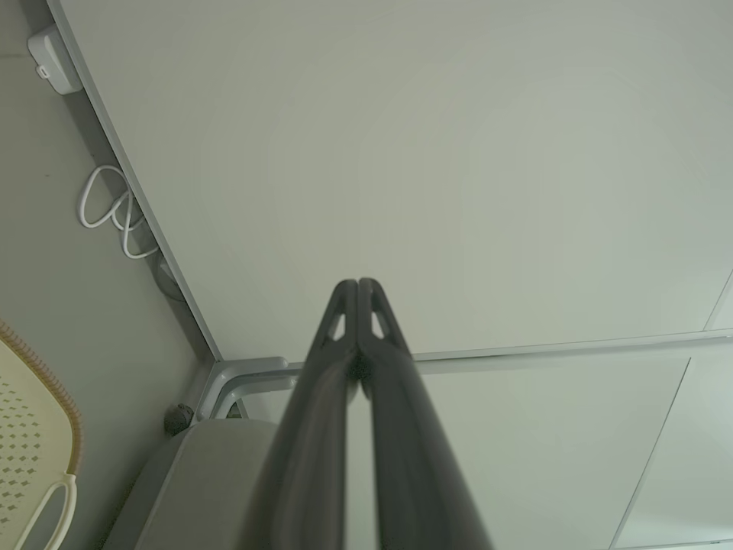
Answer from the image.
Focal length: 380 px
**Which is nearer to us in this shot, the spot at pixel x=638, y=163 or the spot at pixel x=550, y=506?**
the spot at pixel x=638, y=163

**distance camera the spot at pixel x=197, y=90
(Unit: mm)**
591 millimetres

**How far off is the spot at pixel x=255, y=189 from whoever took this picture, in mm?**
687 millimetres

**Estimate the camera's range to the spot at pixel x=30, y=266. (Unit: mm)**
539 millimetres

**From this vantage point, how far off is the spot at pixel x=285, y=37, in mm?**
547 millimetres

**In this image, is the spot at pixel x=69, y=176 over 500 millimetres away from the camera? Answer yes or no.**
yes

